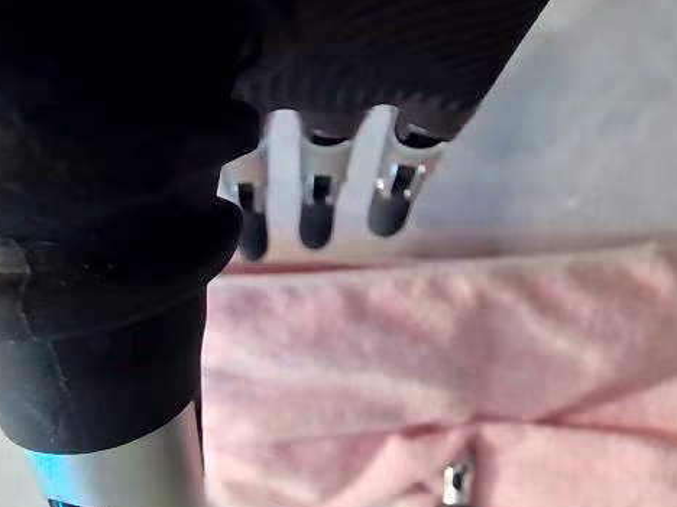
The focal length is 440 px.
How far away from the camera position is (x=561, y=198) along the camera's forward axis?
297 millimetres

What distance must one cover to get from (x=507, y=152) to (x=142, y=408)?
10.48 inches

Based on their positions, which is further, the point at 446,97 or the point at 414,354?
the point at 414,354

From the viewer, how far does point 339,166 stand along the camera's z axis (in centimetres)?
16.9

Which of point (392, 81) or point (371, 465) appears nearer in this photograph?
point (392, 81)

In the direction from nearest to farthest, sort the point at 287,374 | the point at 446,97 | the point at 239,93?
the point at 239,93
the point at 446,97
the point at 287,374

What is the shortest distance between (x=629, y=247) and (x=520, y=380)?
0.111 metres

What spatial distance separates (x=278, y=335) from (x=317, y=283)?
4.6 cm

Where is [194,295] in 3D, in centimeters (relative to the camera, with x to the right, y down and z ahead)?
(-2.1, 0.6, 6.1)

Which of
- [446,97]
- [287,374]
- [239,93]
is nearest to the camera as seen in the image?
[239,93]

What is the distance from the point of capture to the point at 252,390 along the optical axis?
0.308 metres

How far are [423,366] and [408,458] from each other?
0.267 ft

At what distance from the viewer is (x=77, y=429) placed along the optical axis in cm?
5.8

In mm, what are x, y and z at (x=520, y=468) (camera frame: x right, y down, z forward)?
(135, 162, 333)

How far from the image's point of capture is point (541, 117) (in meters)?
0.272

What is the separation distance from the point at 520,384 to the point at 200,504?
0.285 metres

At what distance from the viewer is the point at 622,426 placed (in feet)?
1.103

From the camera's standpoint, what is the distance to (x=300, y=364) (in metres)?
0.306

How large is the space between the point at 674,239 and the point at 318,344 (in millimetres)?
240

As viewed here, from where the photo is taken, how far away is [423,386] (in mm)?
314

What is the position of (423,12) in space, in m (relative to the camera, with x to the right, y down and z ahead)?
(0.012, -0.037, 0.074)

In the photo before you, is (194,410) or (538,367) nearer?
(194,410)

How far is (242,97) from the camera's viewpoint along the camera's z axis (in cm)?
7.6
